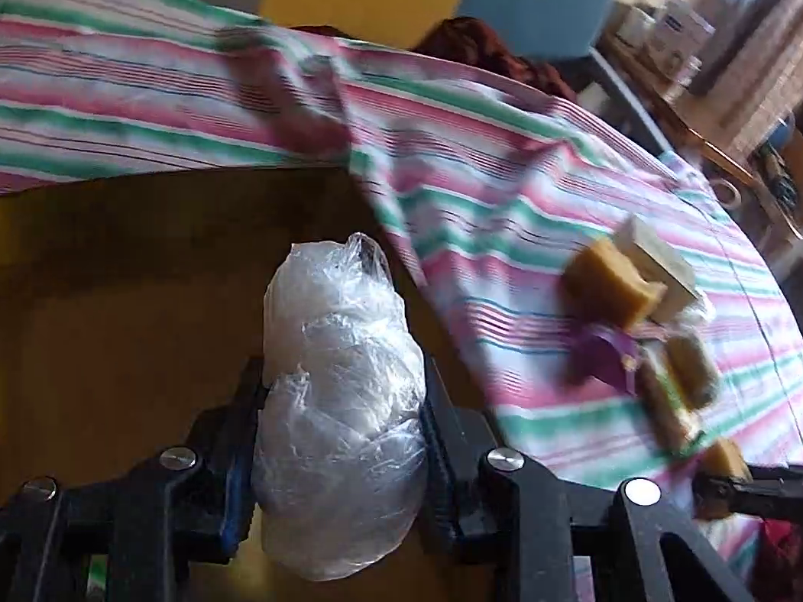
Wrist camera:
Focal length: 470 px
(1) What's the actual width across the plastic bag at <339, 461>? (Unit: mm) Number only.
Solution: 33
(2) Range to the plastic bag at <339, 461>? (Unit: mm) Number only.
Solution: 84
